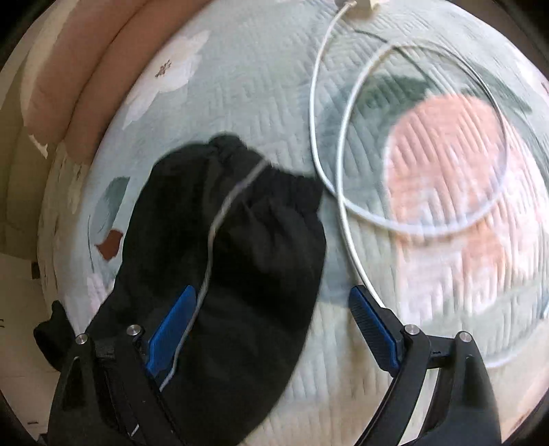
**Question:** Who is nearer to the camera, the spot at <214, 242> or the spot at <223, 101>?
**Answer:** the spot at <214, 242>

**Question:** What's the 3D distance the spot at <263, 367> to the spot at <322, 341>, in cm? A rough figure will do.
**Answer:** about 4 centimetres

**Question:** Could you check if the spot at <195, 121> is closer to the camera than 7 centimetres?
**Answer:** no

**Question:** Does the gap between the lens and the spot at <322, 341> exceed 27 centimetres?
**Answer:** no

